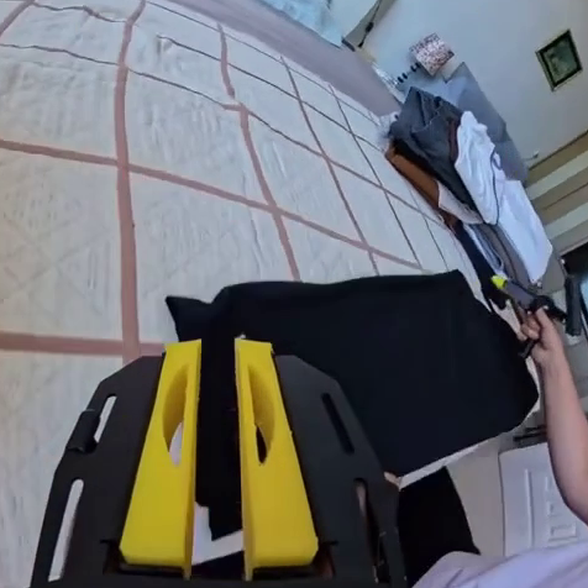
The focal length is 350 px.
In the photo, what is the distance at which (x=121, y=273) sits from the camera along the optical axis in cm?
27.2

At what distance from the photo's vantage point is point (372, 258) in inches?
24.01

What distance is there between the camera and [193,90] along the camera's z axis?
0.503 meters

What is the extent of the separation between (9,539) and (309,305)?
1.174 feet

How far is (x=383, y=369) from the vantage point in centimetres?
47.5

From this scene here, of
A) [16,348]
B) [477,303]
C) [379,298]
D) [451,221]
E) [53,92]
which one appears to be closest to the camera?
[16,348]

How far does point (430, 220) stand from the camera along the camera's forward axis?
3.348ft

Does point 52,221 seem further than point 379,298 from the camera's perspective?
No

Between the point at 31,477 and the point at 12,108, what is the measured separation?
1.251 ft

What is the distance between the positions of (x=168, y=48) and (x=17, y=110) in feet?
1.209

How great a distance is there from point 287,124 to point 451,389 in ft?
1.915

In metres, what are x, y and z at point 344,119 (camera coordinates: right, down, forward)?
(0.161, -0.494, 0.947)

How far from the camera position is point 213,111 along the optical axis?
1.662ft

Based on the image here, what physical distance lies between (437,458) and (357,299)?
12.35 inches

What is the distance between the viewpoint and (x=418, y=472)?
50.1cm

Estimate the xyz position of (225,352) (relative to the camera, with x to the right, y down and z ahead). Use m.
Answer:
(-0.058, 0.050, 0.291)

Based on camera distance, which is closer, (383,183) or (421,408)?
(421,408)

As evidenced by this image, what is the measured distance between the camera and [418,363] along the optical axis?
1.806 feet

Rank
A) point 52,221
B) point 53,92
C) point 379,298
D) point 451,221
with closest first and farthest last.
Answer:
point 52,221
point 53,92
point 379,298
point 451,221

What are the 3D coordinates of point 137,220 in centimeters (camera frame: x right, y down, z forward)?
(-14.8, -7.6, 31.4)

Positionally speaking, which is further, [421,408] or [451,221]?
[451,221]

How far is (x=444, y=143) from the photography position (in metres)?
0.983

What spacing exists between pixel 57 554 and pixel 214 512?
242 millimetres
